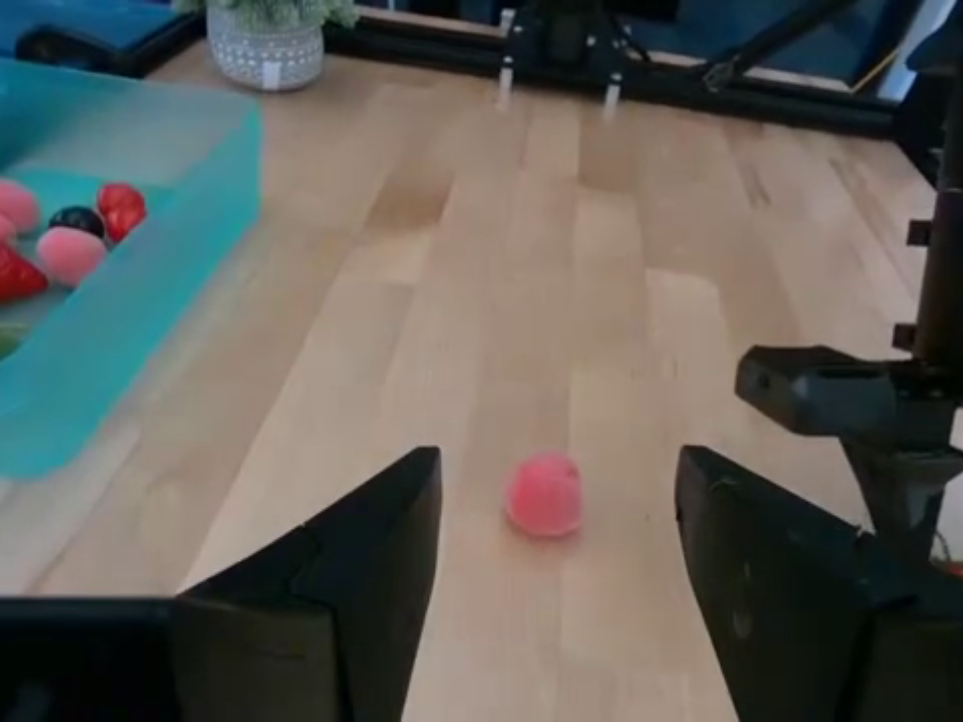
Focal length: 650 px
Robot self-check: advance 40 centimetres in gripper direction; still short of the strawberry located at (x=5, y=279)? No
Report the horizontal and vertical correction that brings the gripper in line with the dark berry located at (x=77, y=217). 25.0 centimetres left, 1.2 centimetres up
Going 50 centimetres along the direction the fingers point: short of the dark berry located at (x=77, y=217) still? No
Is the gripper more to the left than the strawberry located at (x=5, y=279) is? No
